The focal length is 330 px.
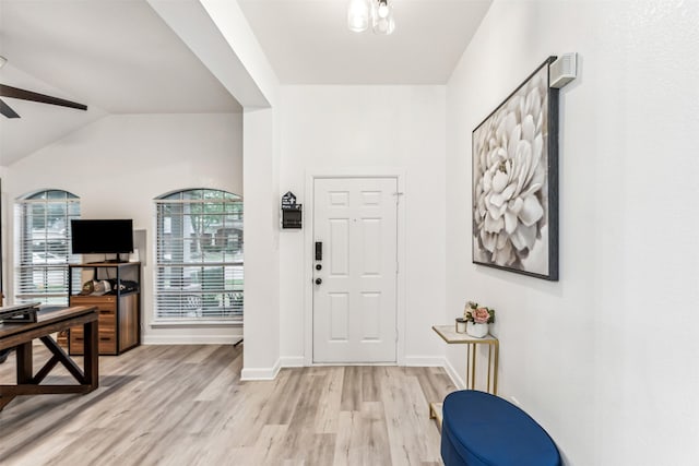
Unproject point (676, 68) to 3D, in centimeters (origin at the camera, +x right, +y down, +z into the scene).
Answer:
(92, -46, 93)

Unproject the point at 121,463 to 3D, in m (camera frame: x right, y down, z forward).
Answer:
(-1.39, 1.41, 2.02)

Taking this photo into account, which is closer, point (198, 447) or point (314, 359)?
point (198, 447)

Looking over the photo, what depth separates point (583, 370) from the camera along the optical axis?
1309mm

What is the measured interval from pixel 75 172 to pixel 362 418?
4701mm

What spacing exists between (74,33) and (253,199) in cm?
186

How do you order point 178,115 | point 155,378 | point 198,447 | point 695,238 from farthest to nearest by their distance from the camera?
point 178,115
point 155,378
point 198,447
point 695,238

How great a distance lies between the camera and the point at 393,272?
3.56 meters

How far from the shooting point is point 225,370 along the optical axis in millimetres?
3445

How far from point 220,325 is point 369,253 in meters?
2.31

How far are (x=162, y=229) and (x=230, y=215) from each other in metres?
0.94

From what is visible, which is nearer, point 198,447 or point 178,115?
point 198,447

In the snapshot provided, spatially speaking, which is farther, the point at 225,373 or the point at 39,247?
the point at 39,247

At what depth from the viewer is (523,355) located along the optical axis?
183 centimetres

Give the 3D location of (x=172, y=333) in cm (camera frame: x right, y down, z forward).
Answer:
(-233, 132, 434)

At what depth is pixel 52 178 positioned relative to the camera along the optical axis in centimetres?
438

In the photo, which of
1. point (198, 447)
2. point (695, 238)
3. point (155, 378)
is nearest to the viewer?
point (695, 238)

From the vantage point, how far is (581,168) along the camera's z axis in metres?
1.33

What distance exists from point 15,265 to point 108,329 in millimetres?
1904

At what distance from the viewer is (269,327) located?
3.24 m

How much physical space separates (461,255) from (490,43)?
1691 millimetres

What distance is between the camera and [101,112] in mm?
4234

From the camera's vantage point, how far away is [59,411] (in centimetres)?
261
